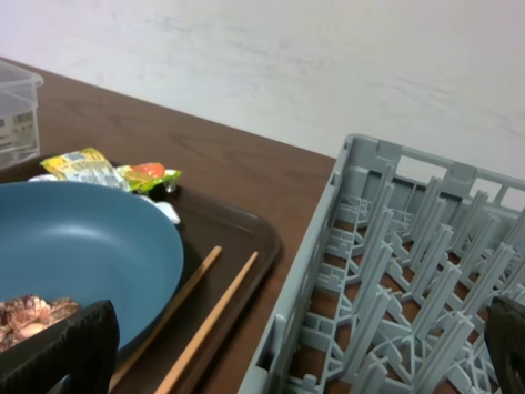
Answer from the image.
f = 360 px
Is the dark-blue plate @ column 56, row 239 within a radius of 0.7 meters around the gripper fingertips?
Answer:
Yes
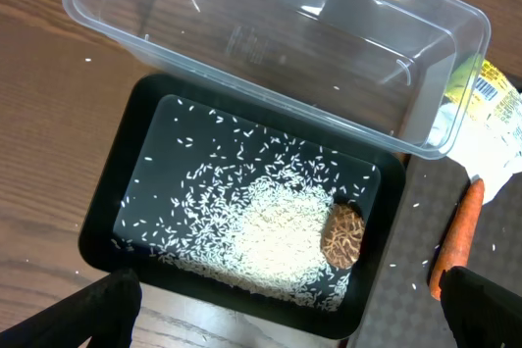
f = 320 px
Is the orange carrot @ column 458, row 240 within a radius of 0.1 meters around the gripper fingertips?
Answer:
No
